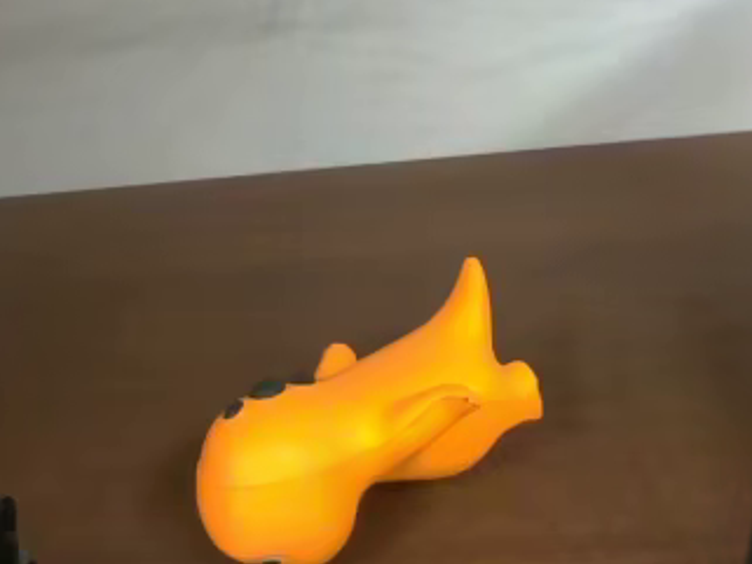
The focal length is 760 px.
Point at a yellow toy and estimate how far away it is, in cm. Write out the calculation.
Pixel: (401, 413)
Opposite edges: (206, 525), (493, 352)
Size in the image = √((493 - 206)² + (525 - 352)²) = 335 px
True size ≈ 12.8 cm
Depth = focal length × true size / size in the image = 760 × 12.8 / 335 = 29.0 cm
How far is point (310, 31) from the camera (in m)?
0.574
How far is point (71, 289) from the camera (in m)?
0.510
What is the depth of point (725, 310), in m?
0.403
